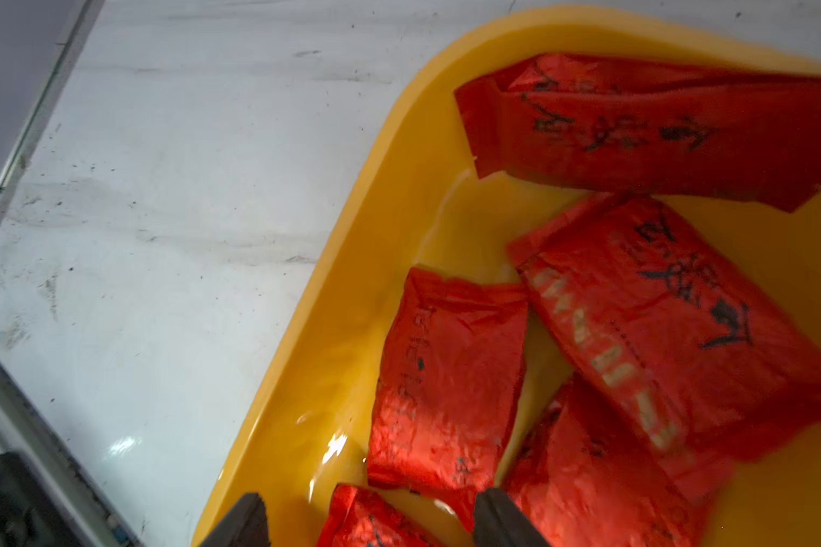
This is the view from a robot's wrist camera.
The red tea bag near [716, 382] is placed, relative to the red sachet near [570, 120], to the right in this shot.
The red sachet near [570, 120] is the target; the vertical direction the red tea bag near [716, 382] needs to travel in the image is up.
